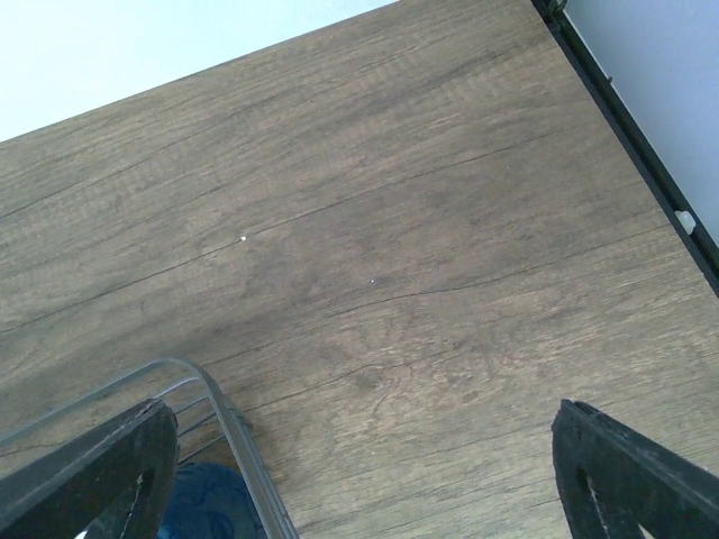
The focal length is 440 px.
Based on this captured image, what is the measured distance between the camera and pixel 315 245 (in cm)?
33.1

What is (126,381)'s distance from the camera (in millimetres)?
312

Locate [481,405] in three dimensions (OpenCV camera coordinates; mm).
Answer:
(83, 91, 292)

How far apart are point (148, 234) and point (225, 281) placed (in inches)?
3.01

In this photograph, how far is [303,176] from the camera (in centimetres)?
34.8

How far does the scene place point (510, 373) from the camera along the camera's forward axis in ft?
0.972

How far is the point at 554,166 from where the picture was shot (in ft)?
1.101

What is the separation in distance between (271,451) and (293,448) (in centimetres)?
1.5

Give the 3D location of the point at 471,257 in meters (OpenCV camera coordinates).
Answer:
(0.083, -0.009, 0.320)

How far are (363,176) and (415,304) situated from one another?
0.109 meters

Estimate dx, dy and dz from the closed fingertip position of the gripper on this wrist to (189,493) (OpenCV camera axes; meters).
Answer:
(-0.090, 0.084, 0.134)

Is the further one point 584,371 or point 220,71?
point 220,71

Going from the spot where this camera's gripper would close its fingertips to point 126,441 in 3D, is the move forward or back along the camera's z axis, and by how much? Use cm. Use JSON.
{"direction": "back", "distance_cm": 1.9}

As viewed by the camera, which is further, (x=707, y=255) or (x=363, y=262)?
(x=707, y=255)

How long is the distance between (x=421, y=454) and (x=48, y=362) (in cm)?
27.7

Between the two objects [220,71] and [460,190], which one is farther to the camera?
[220,71]

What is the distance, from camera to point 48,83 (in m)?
0.345

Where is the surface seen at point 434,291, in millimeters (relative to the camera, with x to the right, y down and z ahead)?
(55, 16, 316)

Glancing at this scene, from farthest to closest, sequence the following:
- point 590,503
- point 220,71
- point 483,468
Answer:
point 220,71, point 483,468, point 590,503

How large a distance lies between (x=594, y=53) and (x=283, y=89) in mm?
295

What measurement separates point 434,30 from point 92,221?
1.077ft

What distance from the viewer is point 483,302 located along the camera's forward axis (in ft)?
1.020

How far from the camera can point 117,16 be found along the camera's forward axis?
0.317 m

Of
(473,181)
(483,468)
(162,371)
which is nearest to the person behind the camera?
(483,468)

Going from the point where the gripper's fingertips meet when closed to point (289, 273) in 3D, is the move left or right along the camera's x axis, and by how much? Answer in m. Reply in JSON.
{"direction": "left", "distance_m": 0.052}

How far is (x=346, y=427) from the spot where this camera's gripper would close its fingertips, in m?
0.212

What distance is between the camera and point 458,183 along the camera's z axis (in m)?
0.337
